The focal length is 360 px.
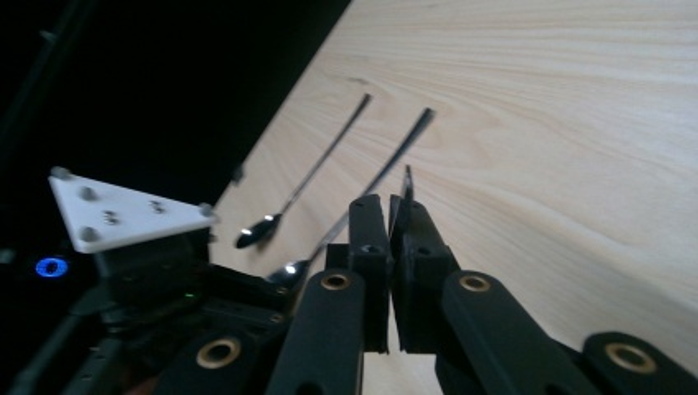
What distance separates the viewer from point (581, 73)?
15.9cm

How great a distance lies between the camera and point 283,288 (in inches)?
9.09

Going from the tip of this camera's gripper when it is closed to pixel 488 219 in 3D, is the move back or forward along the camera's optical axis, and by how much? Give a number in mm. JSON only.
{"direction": "forward", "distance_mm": 49}

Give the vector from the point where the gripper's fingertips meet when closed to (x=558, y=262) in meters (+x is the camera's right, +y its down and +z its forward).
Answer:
(0.068, 0.017, 0.017)

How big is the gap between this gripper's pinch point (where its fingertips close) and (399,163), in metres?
0.125

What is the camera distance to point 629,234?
11.7cm

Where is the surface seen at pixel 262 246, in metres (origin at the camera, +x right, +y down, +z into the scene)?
(-0.080, 0.046, 0.334)

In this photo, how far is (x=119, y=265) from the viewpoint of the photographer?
172 mm

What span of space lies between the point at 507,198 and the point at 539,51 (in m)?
0.085

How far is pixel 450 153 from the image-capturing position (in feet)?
0.656

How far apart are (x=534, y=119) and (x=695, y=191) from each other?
70 millimetres

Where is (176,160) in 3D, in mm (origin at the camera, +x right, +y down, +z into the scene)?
(-503, -108, 1046)

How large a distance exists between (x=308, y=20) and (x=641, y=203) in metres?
1.069

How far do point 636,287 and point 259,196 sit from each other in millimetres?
352

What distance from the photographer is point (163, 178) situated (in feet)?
3.452

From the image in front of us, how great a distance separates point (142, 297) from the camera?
194mm

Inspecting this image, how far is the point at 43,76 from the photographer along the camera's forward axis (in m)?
0.866

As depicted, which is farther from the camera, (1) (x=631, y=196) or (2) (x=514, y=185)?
(2) (x=514, y=185)

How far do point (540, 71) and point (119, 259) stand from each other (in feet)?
0.746

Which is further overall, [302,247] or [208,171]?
[208,171]

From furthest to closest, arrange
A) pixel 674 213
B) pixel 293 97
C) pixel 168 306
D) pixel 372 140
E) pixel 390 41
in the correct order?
pixel 293 97 > pixel 390 41 > pixel 372 140 > pixel 168 306 > pixel 674 213

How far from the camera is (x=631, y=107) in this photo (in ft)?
0.446

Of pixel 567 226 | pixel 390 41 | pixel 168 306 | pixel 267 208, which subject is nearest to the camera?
pixel 567 226

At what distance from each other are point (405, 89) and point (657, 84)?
15.9 cm

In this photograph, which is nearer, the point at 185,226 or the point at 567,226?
the point at 567,226

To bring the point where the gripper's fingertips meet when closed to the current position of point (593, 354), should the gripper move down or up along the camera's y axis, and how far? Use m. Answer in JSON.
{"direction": "down", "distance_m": 0.017}

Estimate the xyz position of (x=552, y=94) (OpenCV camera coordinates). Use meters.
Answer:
(0.095, -0.048, 0.166)
